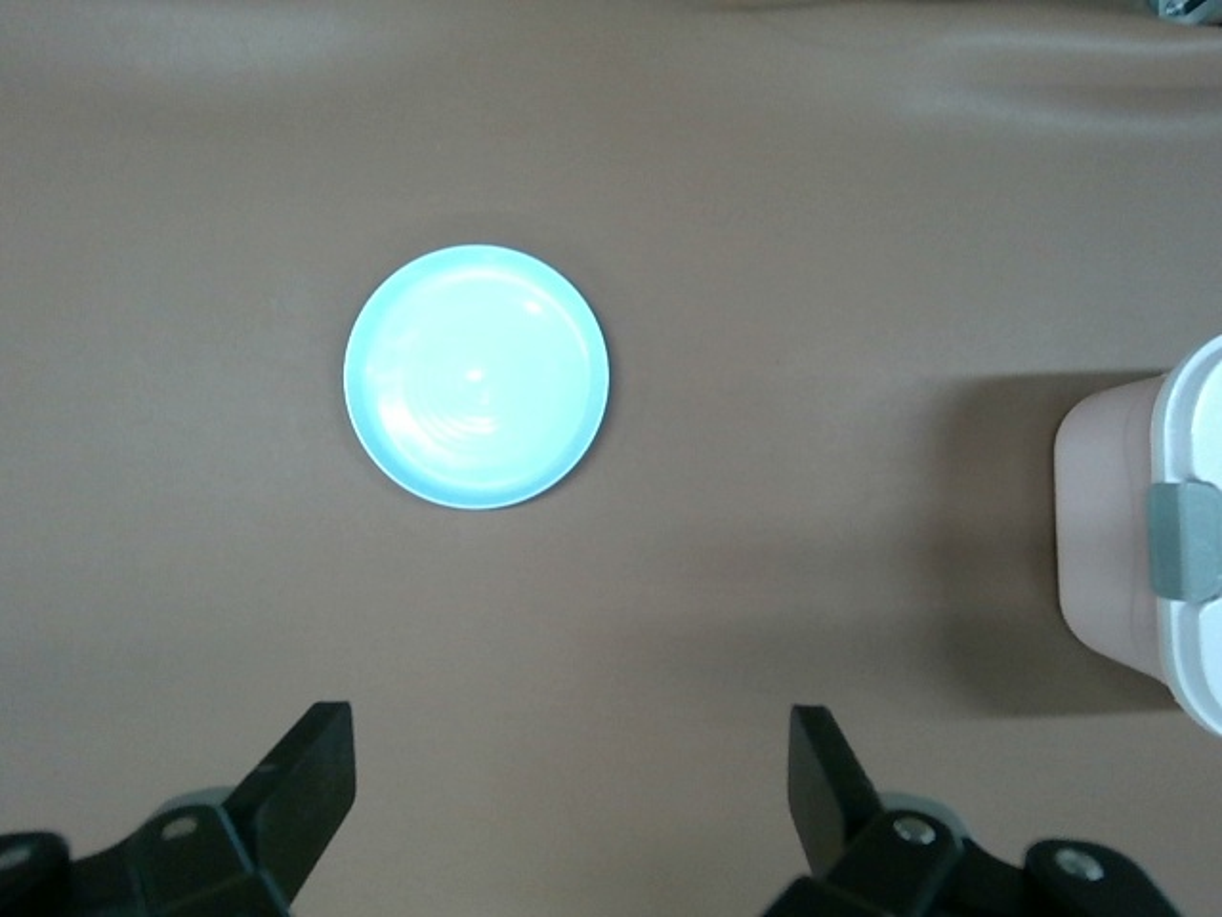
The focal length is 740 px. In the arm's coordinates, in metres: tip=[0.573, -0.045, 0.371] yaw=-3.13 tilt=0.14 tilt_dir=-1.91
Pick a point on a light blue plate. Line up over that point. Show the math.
Light blue plate: pixel (478, 373)
Spot straight below the gripper: (579, 577)
Gap right in the picture ≈ -0.070 m
Gap up in the picture ≈ 0.149 m
Picture right, in the arm's axes = (cos(yaw), sin(yaw)) = (cos(-3.13), sin(-3.13)) = (-1.000, -0.012)
Picture up, in the arm's axes = (-sin(yaw), cos(yaw)) = (0.012, -1.000)
Move = gap right × picture right + gap up × picture up = -0.070 × (-1.000, -0.012) + 0.149 × (0.012, -1.000) = (0.072, -0.148) m
Target = tip + move = (0.573, -0.045) + (0.072, -0.148) = (0.645, -0.193) m
Distance to move = √(0.072² + (-0.148)²) = 0.165 m
Lined up before the move (within 0.02 m)? 0.165 ≥ 0.02, so no
